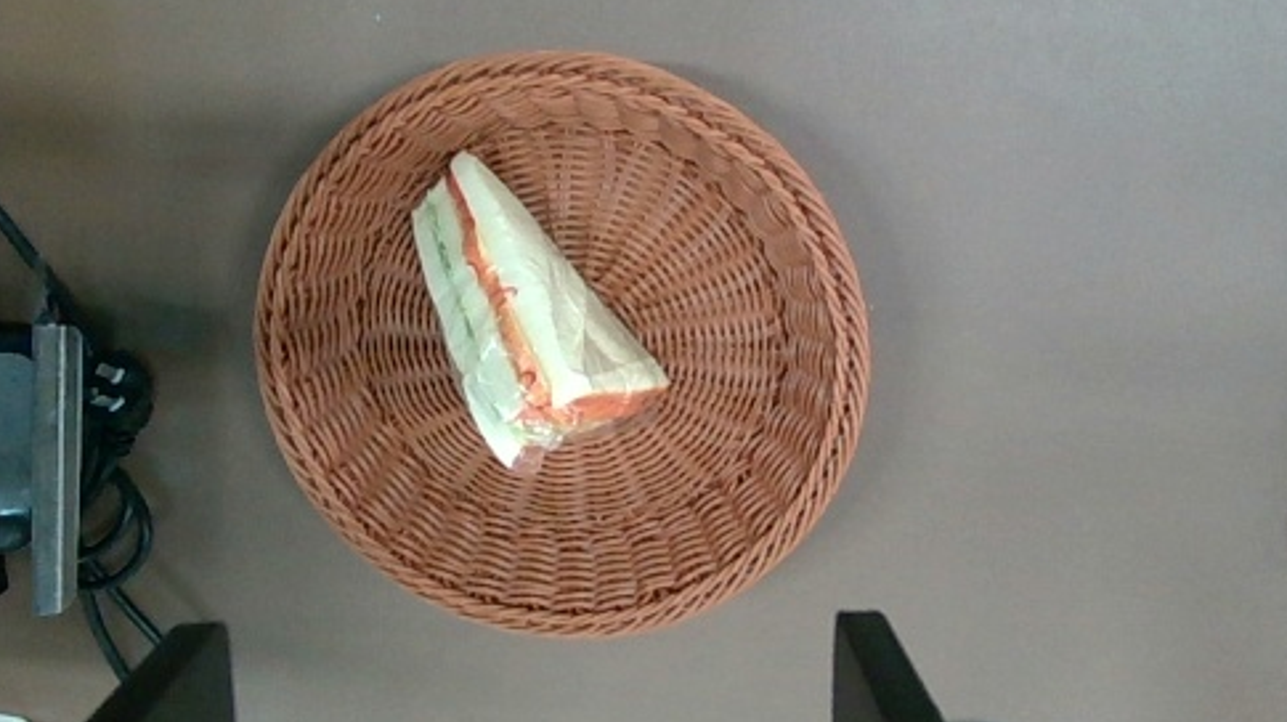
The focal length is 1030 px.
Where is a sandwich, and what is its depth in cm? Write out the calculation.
Position in the image: (526, 309)
Edges: (451, 364), (570, 263)
Size in pixels = √((570 - 451)² + (364 - 263)²) = 156 px
Physical size ≈ 7.1 cm
Depth = focal length × physical size / size in pixels = 1030 × 7.1 / 156 = 46.9 cm
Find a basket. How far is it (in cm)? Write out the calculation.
Position in the image: (754, 426)
Edges: (256, 345), (869, 345)
Size in pixels = 869 - 256 = 613 px
Physical size ≈ 29.0 cm
Depth = focal length × physical size / size in pixels = 1030 × 29.0 / 613 = 48.7 cm
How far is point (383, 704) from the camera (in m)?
0.607
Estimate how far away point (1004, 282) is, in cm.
52.5
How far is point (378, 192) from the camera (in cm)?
49.4
